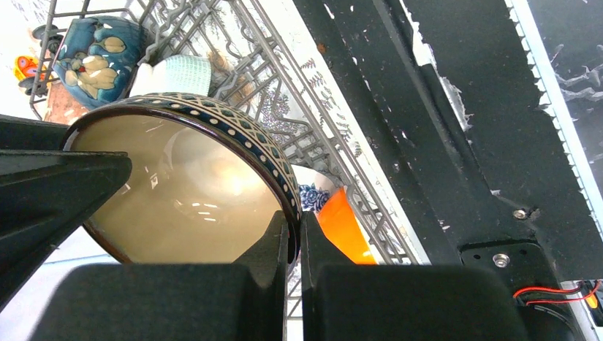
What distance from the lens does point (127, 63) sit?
0.34 metres

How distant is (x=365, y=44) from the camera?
27.9 centimetres

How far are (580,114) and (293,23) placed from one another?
0.25m

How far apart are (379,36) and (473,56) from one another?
3.01 inches

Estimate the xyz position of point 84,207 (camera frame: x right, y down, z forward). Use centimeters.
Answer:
(-9.2, 1.6, 13.2)

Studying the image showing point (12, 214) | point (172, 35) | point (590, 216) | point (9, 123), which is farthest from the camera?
point (172, 35)

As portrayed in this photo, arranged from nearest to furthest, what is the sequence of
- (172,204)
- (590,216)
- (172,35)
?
(172,204) < (590,216) < (172,35)

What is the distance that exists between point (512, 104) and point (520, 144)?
3.6 cm

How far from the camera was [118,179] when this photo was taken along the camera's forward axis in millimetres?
143

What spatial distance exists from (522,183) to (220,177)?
0.825ft

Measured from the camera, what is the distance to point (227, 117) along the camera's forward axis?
12.1cm

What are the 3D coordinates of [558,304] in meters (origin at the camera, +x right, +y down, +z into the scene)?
(0.250, 0.131, 0.300)

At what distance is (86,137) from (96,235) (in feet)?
0.19

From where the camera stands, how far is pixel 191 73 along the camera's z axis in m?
0.32

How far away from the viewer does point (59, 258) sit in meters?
0.51

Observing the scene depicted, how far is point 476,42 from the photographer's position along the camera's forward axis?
0.23 meters

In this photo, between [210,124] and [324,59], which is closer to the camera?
[210,124]

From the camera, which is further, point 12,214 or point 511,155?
point 511,155

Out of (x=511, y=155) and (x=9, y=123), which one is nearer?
(x=9, y=123)

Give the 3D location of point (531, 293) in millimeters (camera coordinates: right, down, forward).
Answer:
(229, 123, 308)

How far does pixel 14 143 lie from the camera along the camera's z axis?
13.4cm

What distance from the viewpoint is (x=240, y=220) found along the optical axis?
183 mm

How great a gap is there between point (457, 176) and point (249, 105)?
0.24 metres
